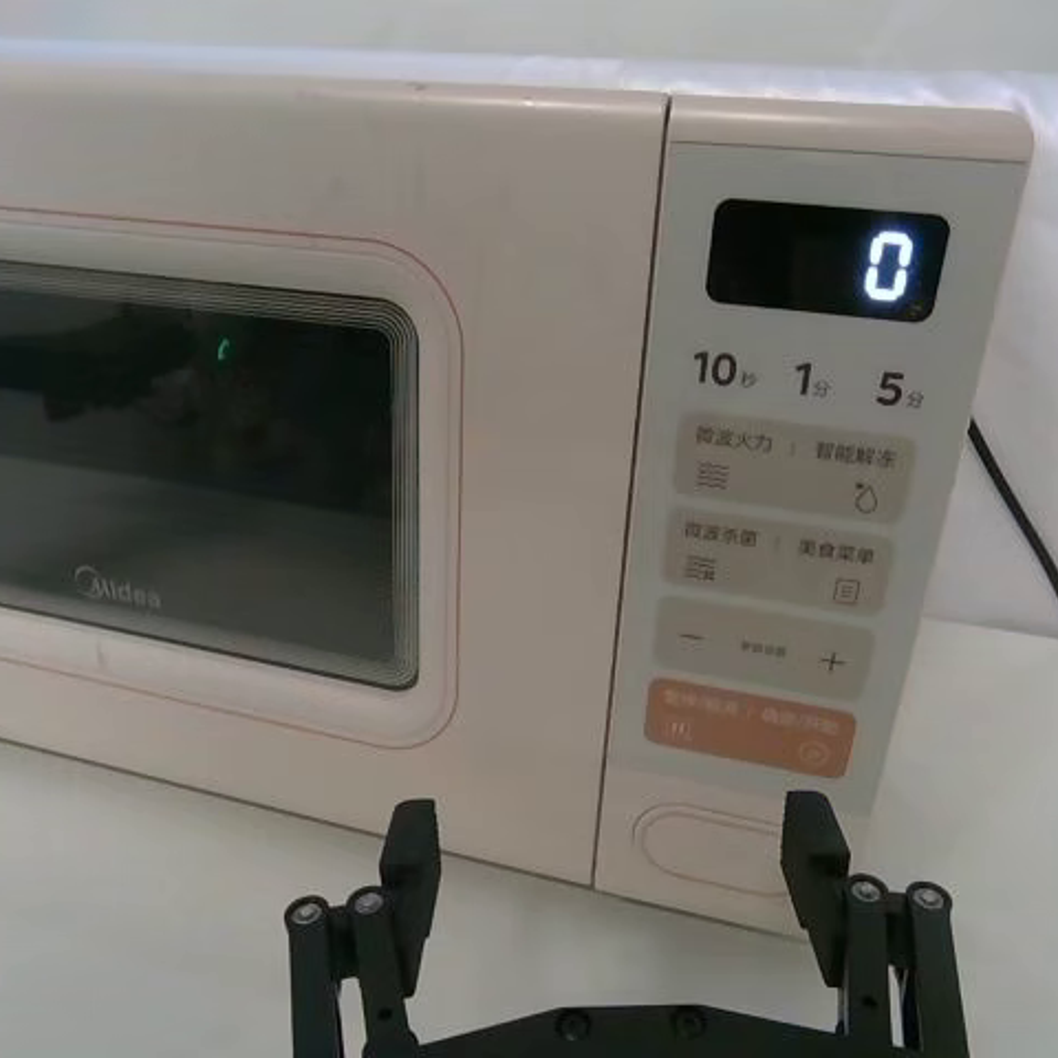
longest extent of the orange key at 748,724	6.0 centimetres
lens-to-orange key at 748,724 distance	25.2 centimetres
